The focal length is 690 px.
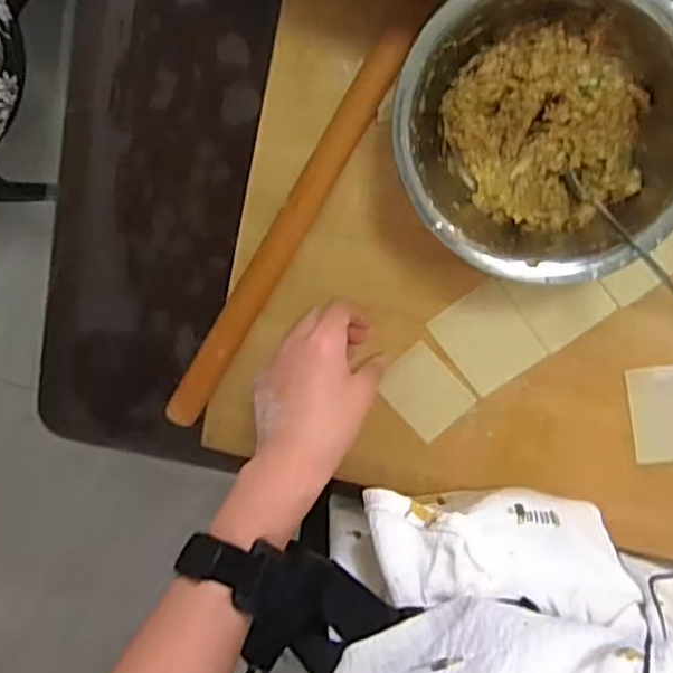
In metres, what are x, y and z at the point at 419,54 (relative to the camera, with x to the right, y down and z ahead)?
(0.052, -0.176, 0.401)

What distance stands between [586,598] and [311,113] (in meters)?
0.371

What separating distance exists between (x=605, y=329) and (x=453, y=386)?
0.126m

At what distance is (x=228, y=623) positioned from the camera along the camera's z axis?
0.402 m

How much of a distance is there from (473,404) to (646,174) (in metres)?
0.219

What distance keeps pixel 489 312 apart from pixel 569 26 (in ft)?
0.713

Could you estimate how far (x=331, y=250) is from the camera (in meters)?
0.537

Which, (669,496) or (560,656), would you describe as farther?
(669,496)

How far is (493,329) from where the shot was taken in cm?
53.3

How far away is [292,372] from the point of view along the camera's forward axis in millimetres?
466

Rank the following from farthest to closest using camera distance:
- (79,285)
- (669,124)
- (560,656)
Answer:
1. (79,285)
2. (669,124)
3. (560,656)

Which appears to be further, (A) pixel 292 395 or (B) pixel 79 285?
(B) pixel 79 285

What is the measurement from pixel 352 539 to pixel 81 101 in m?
0.408

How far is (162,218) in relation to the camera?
1.861ft

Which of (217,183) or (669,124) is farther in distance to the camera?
(217,183)

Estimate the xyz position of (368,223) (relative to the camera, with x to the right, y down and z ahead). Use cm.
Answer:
(2.6, -9.0, 52.5)

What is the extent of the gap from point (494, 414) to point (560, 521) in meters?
0.101

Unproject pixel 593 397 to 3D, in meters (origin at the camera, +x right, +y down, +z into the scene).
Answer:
(0.204, 0.045, 0.545)

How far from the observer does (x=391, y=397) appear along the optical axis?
0.557m

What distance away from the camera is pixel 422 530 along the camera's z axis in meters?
0.478

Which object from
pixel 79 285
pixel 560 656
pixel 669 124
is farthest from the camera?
pixel 79 285

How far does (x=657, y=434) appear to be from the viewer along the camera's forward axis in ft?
1.781

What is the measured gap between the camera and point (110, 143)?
0.554 metres
